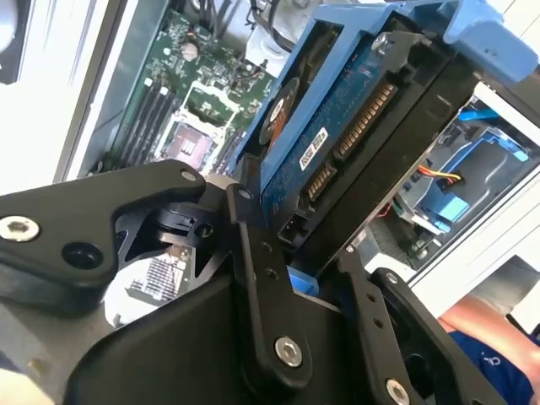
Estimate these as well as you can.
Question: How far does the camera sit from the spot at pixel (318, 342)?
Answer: 0.079 meters

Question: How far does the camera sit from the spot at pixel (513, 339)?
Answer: 0.773 meters

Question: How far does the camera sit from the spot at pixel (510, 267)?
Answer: 1.058 meters

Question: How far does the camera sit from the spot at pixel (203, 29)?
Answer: 0.395 meters

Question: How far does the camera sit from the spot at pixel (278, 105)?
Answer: 0.167 meters

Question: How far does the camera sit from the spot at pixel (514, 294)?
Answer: 1.123 meters

